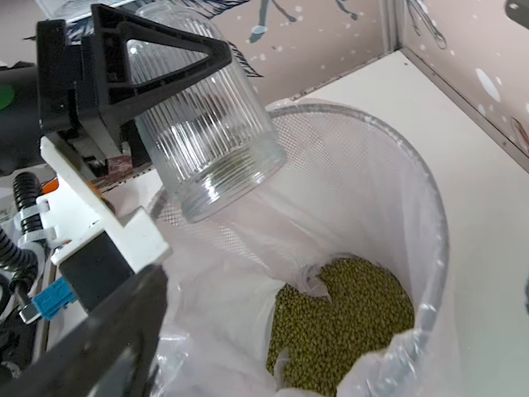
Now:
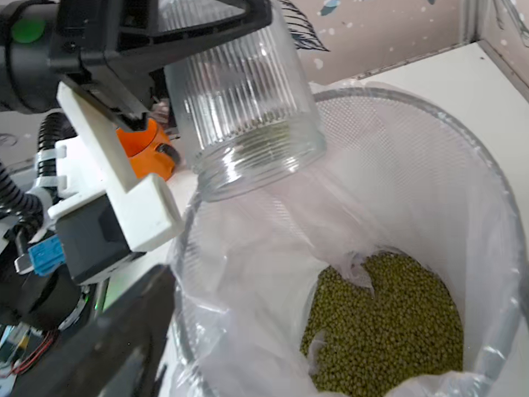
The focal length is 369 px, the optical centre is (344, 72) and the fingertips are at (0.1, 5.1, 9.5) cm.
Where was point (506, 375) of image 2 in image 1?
[440, 325]
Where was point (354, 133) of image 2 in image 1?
[293, 149]
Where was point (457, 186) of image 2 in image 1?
[390, 180]
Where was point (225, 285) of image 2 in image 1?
[181, 315]
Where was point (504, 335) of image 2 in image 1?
[435, 293]
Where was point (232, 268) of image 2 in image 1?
[187, 299]
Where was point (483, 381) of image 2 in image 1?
[421, 333]
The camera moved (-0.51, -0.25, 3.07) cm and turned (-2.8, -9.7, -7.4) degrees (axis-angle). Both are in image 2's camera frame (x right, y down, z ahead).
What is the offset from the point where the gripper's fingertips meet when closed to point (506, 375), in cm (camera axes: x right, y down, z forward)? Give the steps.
Same point in image 1: (440, 325)
Lens distortion: small
With the camera's turn undone = (440, 325) rotated by (2.8, 9.7, 7.4) degrees = (472, 326)
Shift in y = 326 - 375 = -49 px
Pixels from centre = 326 - 72 = 254 px
Depth = (focal length * move down - pixels from centre * move ahead) / shift = (369 * (-0.25) - 254 * 3.07) / (-49) = (-92.25 - 779.78) / (-49) = -872.03 / (-49) = 17.8 cm
Right of the camera ~ 7.9 cm
Down from the camera ~ 13.7 cm
Offset = (right, down, depth) - fingertips = (7.9, 13.7, 17.8) - (0.1, 5.1, 9.5) = (7.8, 8.6, 8.3) cm
If I closed now, would that point be between the fingertips? no
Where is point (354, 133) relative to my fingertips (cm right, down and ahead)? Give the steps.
Same point in image 1: (293, 149)
Lens distortion: small
With the camera's turn undone = (293, 149) rotated by (2.8, 9.7, 7.4) degrees = (348, 127)
Shift in x = 348 - 354 = -6 px, too small to triangulate
Estimated depth ~ 35.8 cm
Right of the camera ~ 1.0 cm
Down from the camera ~ 5.5 cm
Offset = (right, down, depth) - fingertips = (1.0, 5.5, 35.8) - (0.1, 5.1, 9.5) = (0.9, 0.4, 26.3) cm
If I closed now, would that point be between the fingertips? no
